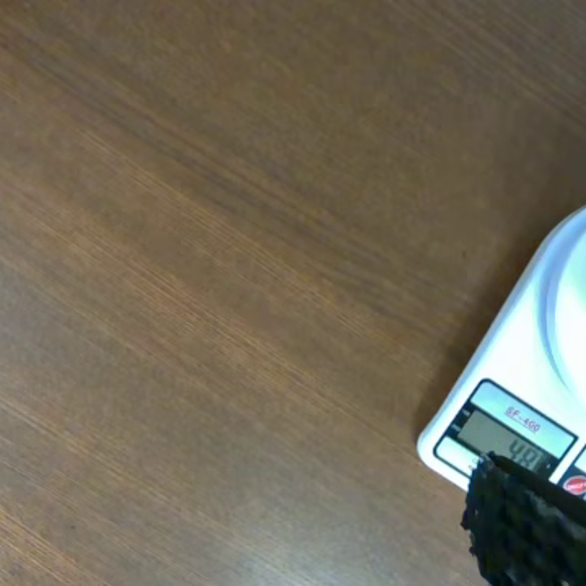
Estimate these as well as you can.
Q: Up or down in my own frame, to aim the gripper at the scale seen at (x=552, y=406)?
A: down
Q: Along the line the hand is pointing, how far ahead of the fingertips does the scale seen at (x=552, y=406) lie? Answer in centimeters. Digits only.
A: 17.7
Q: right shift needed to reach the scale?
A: yes
